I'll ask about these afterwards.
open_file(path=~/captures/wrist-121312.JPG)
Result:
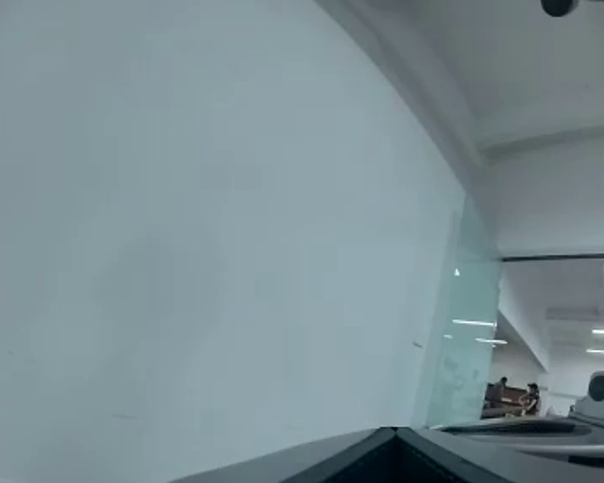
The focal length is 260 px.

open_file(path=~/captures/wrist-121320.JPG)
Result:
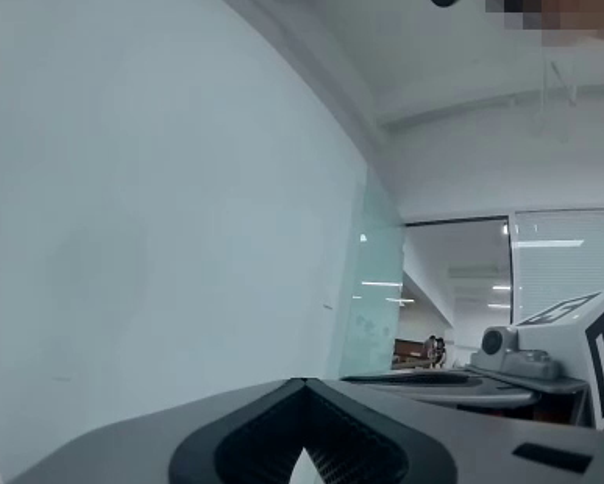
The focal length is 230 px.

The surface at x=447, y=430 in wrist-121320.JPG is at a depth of 0.05 meters.
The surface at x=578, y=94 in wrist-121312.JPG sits 1.19 meters from the camera.
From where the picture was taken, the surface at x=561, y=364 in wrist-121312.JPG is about 2.56 meters away.
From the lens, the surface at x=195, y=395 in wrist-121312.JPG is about 0.58 meters away.
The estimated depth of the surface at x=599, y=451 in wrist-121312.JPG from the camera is 0.03 meters.
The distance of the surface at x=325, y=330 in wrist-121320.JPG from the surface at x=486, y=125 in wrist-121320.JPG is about 2.26 meters.
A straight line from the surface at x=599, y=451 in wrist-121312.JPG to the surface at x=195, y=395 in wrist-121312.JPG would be 0.73 meters long.
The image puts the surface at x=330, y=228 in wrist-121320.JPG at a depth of 1.25 meters.
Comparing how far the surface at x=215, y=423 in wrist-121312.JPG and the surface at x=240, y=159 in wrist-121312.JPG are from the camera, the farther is the surface at x=240, y=159 in wrist-121312.JPG.
